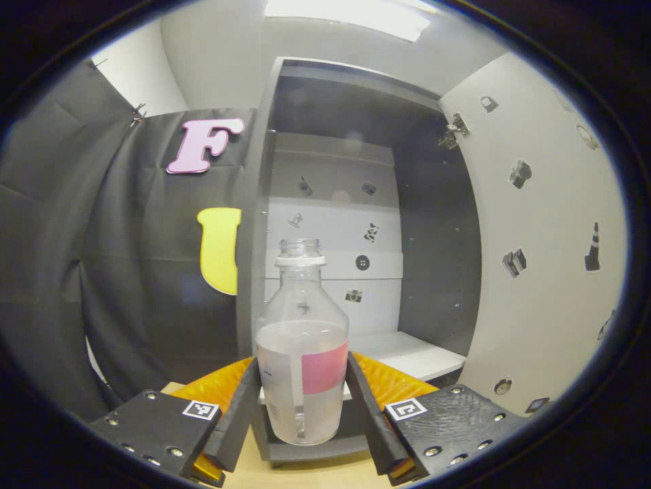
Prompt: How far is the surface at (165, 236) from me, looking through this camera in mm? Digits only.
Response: 619

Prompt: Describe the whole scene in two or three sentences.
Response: A gripper with two jaws holds a clear bottle with a pink and white label in front of an open, dark grey cabinet. To the left, a pink letter F and a yellow letter U are set against black cloth. Small pictures of various objects dot the pale wall on the right and the back of the cabinet.

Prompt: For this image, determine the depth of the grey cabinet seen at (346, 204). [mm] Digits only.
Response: 590

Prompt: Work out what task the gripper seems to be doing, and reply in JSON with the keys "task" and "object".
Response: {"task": "holding an object in front of an open cabinet, perhaps to place it inside or take it out", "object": "clear plastic bottle"}

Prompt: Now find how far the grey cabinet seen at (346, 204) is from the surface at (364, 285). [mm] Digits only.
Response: 255

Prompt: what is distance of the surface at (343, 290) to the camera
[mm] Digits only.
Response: 542

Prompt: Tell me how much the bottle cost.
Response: I can't tell what the bottle cost from a photo.

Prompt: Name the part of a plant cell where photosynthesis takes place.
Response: The chloroplast

